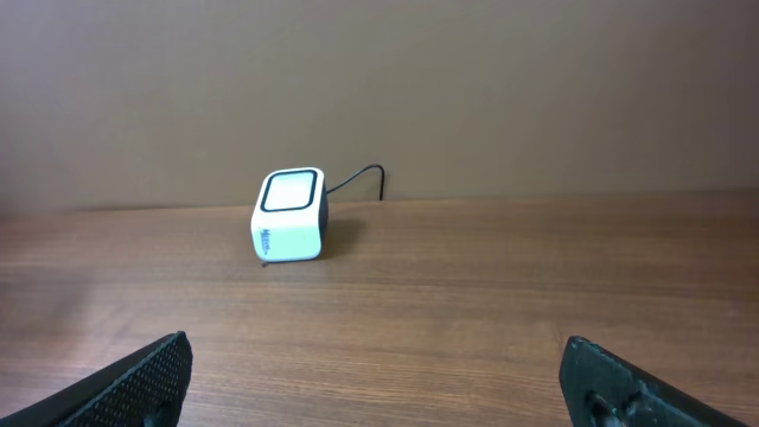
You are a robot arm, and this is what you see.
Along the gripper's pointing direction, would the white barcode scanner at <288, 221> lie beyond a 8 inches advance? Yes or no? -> yes
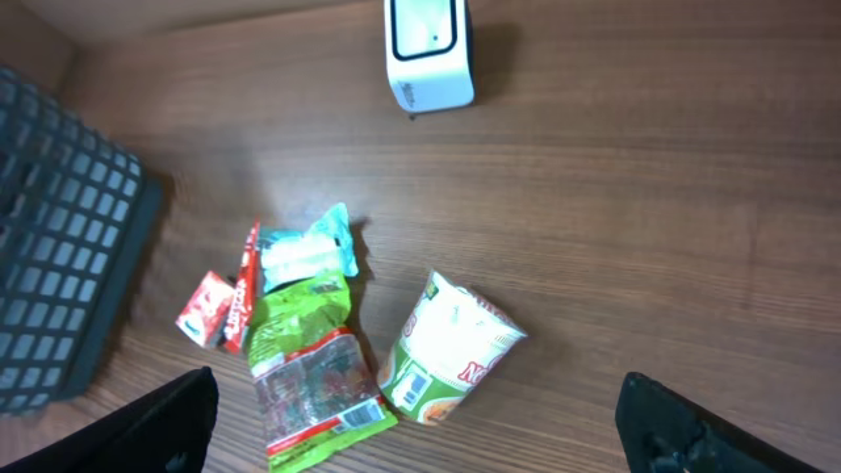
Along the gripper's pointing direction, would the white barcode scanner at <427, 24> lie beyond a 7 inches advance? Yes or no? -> yes
